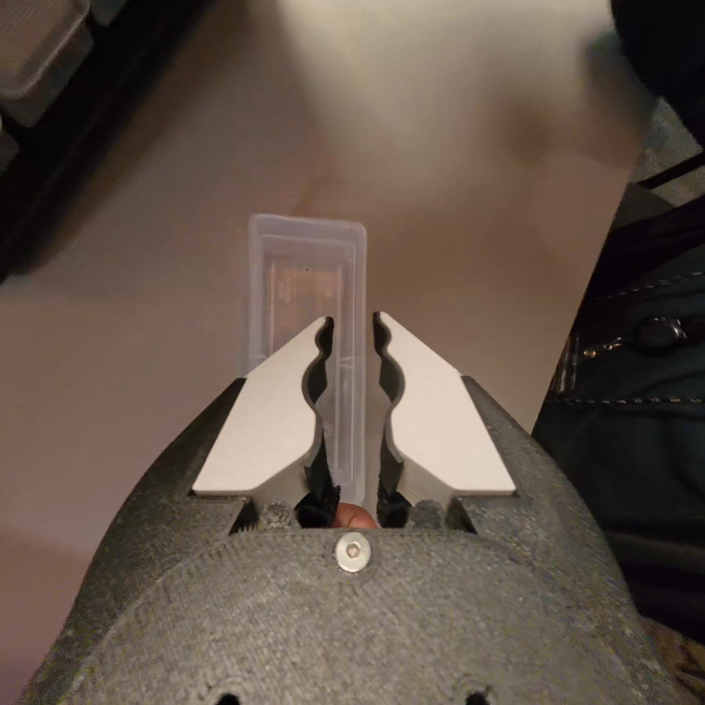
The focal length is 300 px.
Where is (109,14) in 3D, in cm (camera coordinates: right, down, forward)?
(-11.4, -15.9, 14.0)

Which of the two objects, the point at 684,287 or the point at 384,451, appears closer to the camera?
the point at 384,451

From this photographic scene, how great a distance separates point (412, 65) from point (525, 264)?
163 millimetres

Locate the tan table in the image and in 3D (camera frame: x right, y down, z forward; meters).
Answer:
(458, 191), at (0.076, -0.117, 0.214)

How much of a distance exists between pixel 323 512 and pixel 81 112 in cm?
22.1

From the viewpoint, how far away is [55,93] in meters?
0.135

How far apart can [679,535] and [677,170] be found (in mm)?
708

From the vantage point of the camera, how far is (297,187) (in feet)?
0.607

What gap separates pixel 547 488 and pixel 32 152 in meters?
0.233

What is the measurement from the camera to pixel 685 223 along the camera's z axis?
0.290m

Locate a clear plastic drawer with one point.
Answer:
(307, 290)

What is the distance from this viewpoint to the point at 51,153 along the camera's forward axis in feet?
0.450

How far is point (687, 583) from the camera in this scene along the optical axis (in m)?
0.218

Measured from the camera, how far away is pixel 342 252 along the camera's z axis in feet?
0.598

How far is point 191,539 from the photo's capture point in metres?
0.056

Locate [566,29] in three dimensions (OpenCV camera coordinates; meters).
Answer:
(0.176, -0.266, 0.243)

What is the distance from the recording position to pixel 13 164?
132 millimetres

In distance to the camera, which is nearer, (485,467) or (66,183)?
(485,467)

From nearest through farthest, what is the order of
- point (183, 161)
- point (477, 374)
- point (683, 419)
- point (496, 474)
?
point (496, 474) → point (183, 161) → point (477, 374) → point (683, 419)
